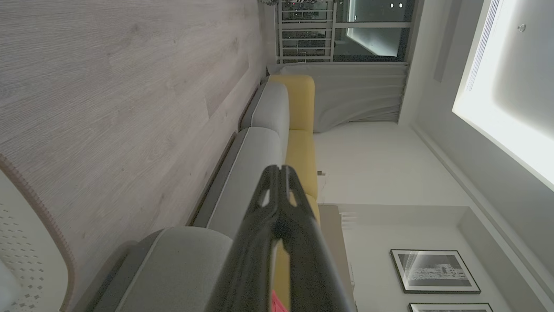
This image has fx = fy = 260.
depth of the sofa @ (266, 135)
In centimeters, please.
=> 186.1
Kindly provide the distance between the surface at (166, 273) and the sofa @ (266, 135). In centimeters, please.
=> 131.7
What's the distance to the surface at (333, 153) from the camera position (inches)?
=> 134.6
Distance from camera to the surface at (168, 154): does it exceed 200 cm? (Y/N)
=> N
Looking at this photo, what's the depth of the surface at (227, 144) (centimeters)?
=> 181.2
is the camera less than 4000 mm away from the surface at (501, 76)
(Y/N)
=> Y
